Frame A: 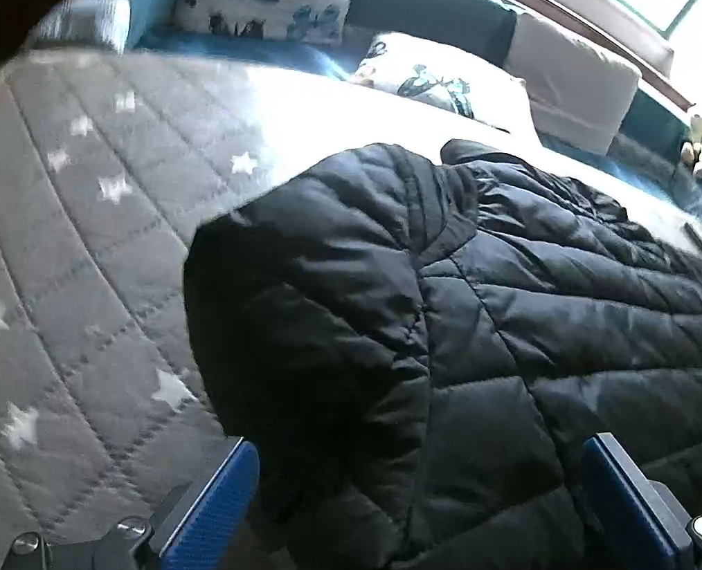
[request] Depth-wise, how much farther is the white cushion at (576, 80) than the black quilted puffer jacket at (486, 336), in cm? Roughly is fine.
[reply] 122 cm.
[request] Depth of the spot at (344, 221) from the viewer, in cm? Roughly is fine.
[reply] 18 cm.
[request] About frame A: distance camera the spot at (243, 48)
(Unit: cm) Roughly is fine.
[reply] 112 cm.
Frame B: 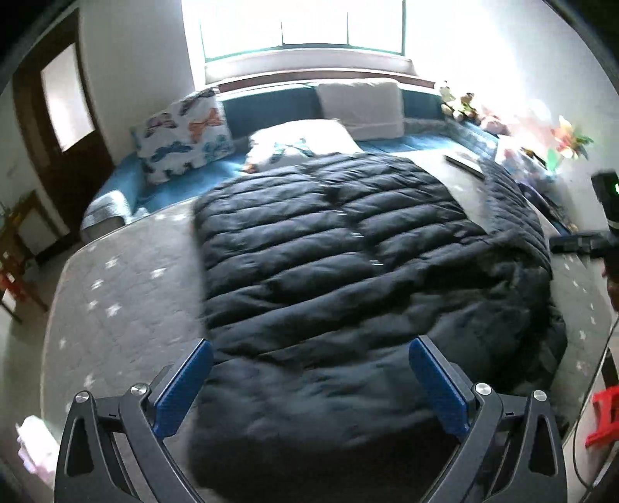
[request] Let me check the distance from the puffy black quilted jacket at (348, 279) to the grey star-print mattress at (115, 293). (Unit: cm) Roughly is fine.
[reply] 36 cm.
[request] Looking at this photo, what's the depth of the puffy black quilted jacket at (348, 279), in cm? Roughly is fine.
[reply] 25 cm.
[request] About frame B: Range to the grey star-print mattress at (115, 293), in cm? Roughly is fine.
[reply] 29 cm.
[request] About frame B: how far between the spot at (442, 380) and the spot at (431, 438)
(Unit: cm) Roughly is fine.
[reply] 11 cm.
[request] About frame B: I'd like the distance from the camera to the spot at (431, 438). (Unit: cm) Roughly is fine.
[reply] 13 cm.
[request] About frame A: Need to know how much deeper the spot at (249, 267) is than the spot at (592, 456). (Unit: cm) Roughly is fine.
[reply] 7 cm.
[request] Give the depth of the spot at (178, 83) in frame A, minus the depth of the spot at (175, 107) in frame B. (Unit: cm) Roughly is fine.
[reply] -64 cm.
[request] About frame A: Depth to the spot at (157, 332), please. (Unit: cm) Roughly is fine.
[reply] 22 cm.
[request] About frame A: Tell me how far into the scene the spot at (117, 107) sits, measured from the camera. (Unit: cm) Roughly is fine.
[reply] 33 cm.
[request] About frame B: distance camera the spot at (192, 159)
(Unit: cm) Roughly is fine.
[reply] 121 cm.
